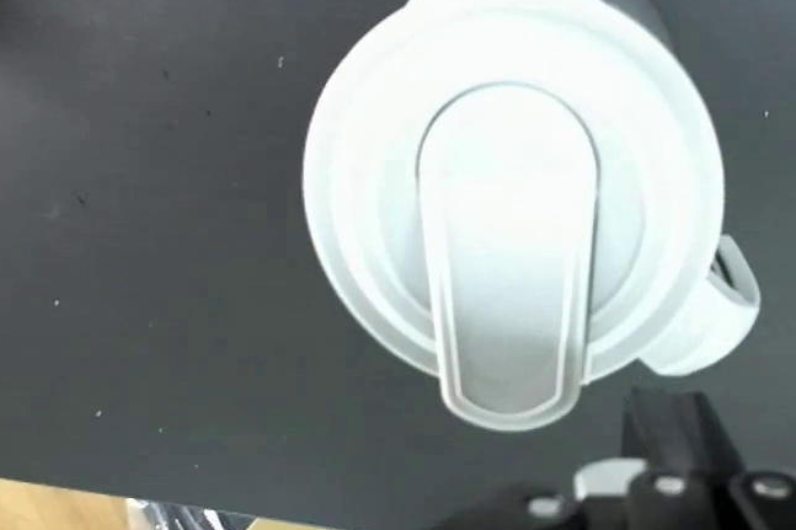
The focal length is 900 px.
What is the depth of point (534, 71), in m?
0.171
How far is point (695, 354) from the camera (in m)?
0.227
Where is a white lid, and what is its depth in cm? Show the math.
Pixel: (511, 170)
Endpoints: (320, 258), (708, 114)
Size in the image = sqrt((708 - 320)^2 + (258 - 114)^2) = 414 px
Actual size ≈ 8.5 cm
Depth = focal length * actual size / size in the image = 900 * 8.5 / 414 = 18.5 cm
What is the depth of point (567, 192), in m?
0.179
